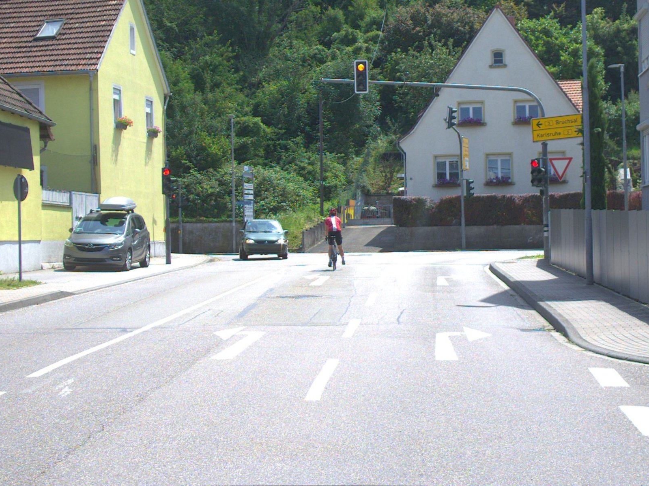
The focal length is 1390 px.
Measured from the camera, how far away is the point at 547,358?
601 inches

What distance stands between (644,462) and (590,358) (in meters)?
6.64

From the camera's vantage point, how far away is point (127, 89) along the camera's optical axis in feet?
151

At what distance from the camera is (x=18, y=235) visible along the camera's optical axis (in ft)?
118

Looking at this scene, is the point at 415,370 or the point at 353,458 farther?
the point at 415,370

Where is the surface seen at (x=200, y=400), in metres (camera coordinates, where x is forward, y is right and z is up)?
(11.65, -1.04, -1.32)

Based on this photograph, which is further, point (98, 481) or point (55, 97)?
point (55, 97)

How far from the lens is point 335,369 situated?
1411 centimetres

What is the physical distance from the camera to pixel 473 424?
408 inches

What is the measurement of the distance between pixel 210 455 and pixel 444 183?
6081 centimetres

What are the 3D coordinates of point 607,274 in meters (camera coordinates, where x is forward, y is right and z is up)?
(26.91, 5.45, -0.60)

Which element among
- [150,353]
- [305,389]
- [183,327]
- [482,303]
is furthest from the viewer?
[482,303]

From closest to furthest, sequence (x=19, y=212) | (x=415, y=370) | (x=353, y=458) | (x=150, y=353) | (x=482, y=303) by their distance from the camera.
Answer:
(x=353, y=458) → (x=415, y=370) → (x=150, y=353) → (x=482, y=303) → (x=19, y=212)

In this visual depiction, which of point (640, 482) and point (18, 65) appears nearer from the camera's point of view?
point (640, 482)

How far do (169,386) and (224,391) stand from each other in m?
0.78

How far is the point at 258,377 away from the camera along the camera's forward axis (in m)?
13.3

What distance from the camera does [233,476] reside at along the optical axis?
8309 millimetres

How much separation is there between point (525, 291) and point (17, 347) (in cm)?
1322

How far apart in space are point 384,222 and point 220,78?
42.0ft

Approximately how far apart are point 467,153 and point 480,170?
106 cm

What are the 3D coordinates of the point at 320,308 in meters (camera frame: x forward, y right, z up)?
(23.22, -0.06, -1.09)

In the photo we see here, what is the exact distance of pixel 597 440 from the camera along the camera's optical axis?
378 inches

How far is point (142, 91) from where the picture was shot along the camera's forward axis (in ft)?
157
